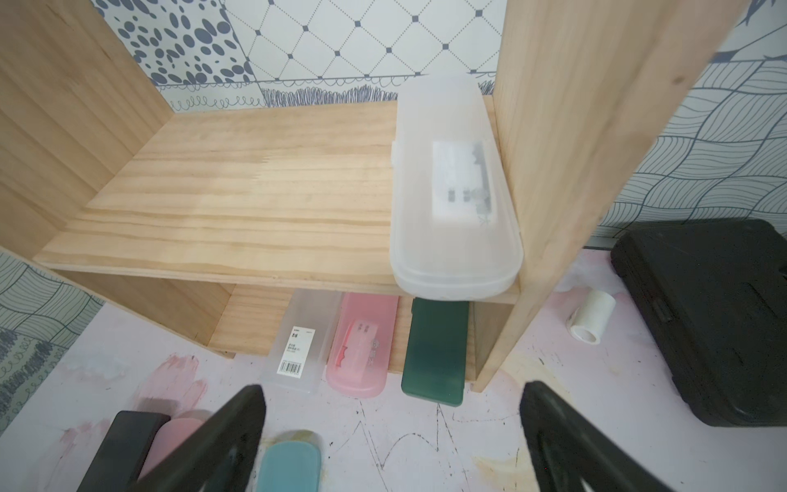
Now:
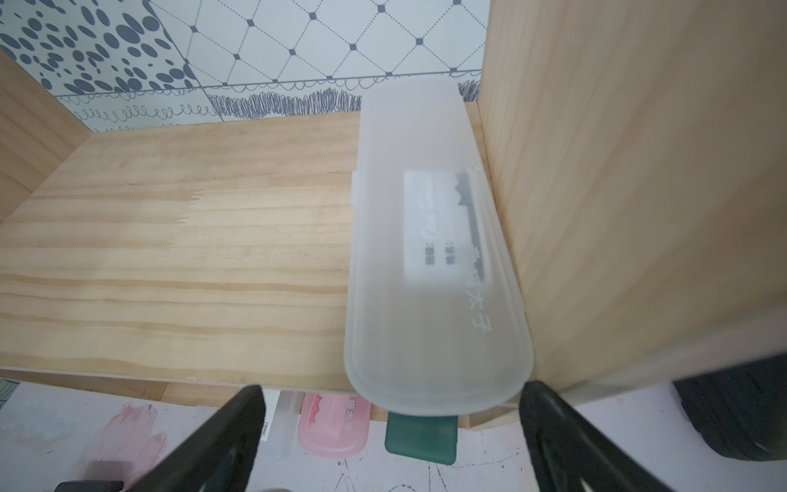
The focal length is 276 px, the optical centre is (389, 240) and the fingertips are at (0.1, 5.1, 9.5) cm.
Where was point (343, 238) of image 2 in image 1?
[383, 190]
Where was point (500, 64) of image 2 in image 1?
[510, 67]
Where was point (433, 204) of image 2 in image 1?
[454, 163]
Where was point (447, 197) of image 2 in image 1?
[465, 159]
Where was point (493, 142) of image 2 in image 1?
[503, 123]
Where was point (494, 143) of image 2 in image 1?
[502, 123]
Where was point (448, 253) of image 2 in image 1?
[465, 194]
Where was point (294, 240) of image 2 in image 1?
[345, 191]
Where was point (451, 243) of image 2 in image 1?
[467, 188]
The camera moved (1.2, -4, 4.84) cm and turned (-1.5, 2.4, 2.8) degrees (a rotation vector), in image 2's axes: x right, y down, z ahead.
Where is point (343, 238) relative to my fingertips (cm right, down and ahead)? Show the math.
Same point in image 1: (383, 190)
Lens distortion: small, but non-square pixels can throw off triangulation
Depth ≈ 16.4 cm
Right of the camera = (x - centre x) · depth / focal length = (343 - 389) · 16.4 / 276 = -2.7 cm
Down from the camera = (y - centre y) · depth / focal length = (238 - 240) · 16.4 / 276 = -0.1 cm
From the fingertips = (right, down, depth) - fingertips = (-2.7, -0.1, 16.4) - (0.1, 5.1, 9.5) = (-2.8, -5.2, 6.9) cm
Between the fingers? no
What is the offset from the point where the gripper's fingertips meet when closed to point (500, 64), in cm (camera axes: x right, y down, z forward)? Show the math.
Same point in image 1: (510, 67)
Lens distortion: small, but non-square pixels can throw off triangulation
Depth ≈ 14.9 cm
Right of the camera ≈ 6.0 cm
Down from the camera ≈ -8.9 cm
From the fingertips = (right, down, depth) - fingertips = (6.0, -8.9, 14.9) - (0.1, 5.1, 9.5) = (5.9, -14.0, 5.4) cm
Between the fingers? no
